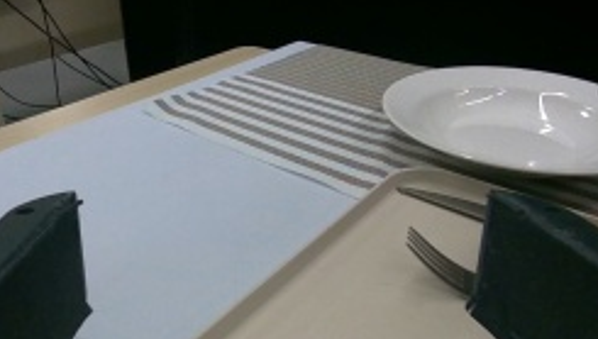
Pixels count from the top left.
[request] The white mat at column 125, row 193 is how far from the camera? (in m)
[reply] About 0.375 m.
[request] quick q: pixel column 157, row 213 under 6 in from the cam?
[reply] No.
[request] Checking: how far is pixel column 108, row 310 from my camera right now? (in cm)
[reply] About 27.0 cm.
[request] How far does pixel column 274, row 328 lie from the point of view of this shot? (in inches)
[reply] About 10.4 in.
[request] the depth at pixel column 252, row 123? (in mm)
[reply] About 495 mm.
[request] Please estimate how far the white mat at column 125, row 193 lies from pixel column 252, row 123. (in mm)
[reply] About 158 mm.
